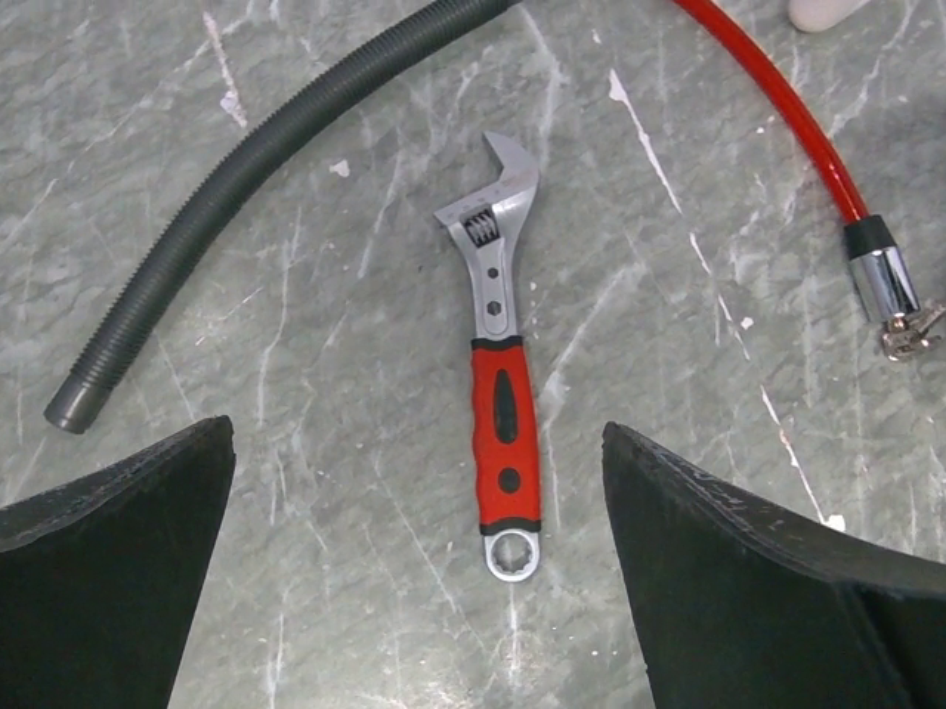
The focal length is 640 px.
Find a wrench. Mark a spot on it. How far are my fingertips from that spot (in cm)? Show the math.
Where the fingertips would meet: at (415, 433), depth: about 14.9 cm
Wrench: at (484, 217), depth: about 37.1 cm
Ahead = object depth - fingertip depth = 37.1 - 14.9 = 22.2 cm
Right of the fingertips: about 3.1 cm
Down from the fingertips: about -9.9 cm
Total distance = sqrt(ahead^2 + right^2 + down^2) = sqrt(22.2^2 + 3.1^2 + (-9.9)^2) = 24.5 cm
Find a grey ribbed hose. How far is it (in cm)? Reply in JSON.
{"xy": [427, 30], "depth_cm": 38.0}
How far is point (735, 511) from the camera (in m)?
0.092
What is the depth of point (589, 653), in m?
0.352
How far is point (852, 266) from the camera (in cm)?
37.3
